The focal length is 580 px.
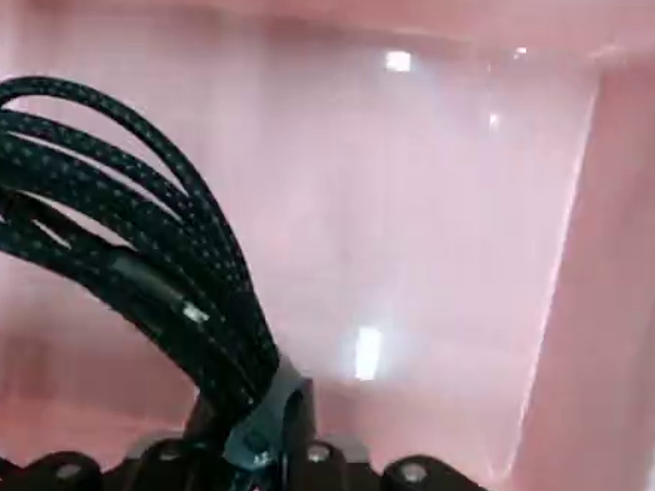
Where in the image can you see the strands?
[54, 206]

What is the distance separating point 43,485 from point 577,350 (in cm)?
23.5

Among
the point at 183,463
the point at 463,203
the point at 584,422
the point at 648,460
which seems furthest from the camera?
the point at 463,203

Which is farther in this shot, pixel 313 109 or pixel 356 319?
pixel 356 319

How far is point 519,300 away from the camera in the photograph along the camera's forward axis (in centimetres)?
28.9

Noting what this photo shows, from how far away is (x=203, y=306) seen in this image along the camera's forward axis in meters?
0.140

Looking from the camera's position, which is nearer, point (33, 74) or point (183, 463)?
point (183, 463)

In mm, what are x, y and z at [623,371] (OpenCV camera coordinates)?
(115, 49, 233)

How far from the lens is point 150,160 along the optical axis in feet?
0.882

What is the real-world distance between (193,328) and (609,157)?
8.16 inches

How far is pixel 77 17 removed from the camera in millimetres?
267

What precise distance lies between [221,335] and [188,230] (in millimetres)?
28

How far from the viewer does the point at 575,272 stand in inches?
10.93

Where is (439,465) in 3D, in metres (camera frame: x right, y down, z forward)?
(0.020, 0.040, 0.107)

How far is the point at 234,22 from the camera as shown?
0.863 feet

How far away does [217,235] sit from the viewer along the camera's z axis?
0.151 m

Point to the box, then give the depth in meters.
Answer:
(437, 230), 0.283 meters

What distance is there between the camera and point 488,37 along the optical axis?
0.250 meters

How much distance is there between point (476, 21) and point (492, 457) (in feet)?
0.712
